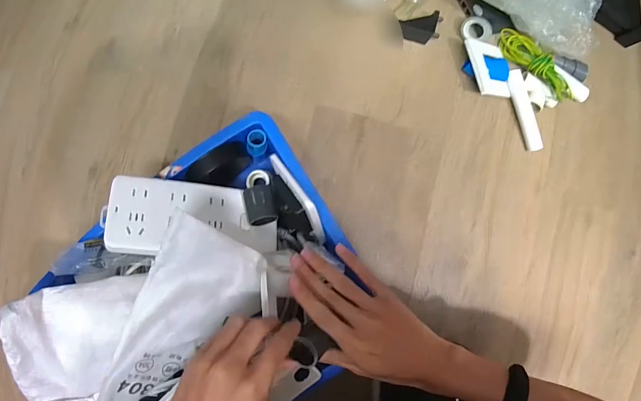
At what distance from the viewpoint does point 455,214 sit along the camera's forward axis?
1.658 ft

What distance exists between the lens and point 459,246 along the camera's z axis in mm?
502

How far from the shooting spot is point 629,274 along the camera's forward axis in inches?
20.65

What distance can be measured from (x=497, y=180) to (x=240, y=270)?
37.9cm

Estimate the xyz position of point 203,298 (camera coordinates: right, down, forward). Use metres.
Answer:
(-0.110, 0.085, 0.337)

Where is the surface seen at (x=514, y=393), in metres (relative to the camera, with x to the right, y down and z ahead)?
(0.188, 0.187, 0.309)

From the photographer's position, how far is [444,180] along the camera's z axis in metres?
0.508

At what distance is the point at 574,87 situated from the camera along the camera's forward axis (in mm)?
511

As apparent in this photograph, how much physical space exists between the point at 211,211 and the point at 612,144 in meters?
0.652

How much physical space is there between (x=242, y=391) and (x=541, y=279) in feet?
1.557

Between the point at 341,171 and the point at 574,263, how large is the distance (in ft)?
1.312

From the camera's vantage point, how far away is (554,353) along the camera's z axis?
19.59 inches

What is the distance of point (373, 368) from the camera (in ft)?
1.098

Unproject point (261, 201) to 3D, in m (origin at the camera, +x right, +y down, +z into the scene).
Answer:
(-0.060, 0.000, 0.388)

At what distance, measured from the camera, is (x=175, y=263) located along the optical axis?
335 millimetres

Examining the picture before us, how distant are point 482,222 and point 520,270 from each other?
3.82 inches

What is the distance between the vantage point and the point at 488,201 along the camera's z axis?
51.1 cm
